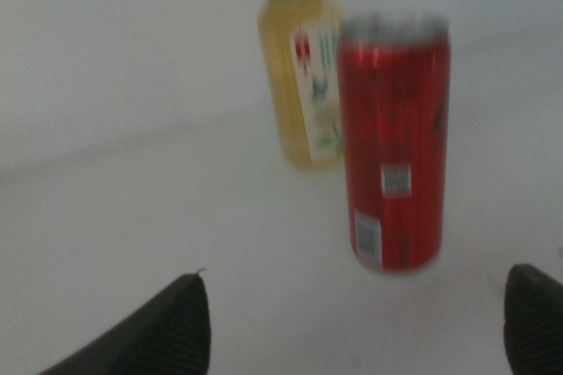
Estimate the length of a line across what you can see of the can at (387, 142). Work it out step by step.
True size: about 5.2 cm
Edges: (345, 142), (446, 142)
Apparent size = 446 - 345 = 101 px
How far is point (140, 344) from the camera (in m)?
0.085
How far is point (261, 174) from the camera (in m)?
0.434
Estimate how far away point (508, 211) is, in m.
0.348
